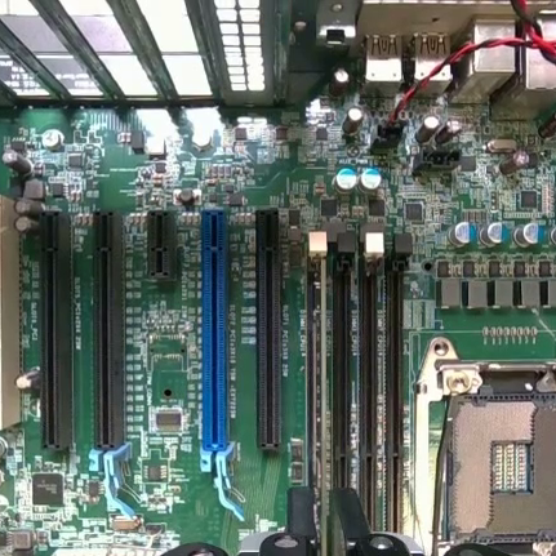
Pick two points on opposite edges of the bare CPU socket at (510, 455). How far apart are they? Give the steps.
True size ≈ 5.7 cm
Endpoints: (510, 396), (510, 541)
Size in the image = 541 - 396 = 145 px
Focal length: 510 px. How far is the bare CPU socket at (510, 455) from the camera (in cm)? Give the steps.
Depth = focal length * true size / size in the image = 510 * 5.7 / 145 = 20.0 cm
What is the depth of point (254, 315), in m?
0.200
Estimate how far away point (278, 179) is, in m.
0.200
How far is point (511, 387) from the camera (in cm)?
20.0
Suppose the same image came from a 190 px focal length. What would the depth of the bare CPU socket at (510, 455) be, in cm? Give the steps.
Depth = focal length * true size / size in the image = 190 * 5.7 / 145 = 7.5 cm
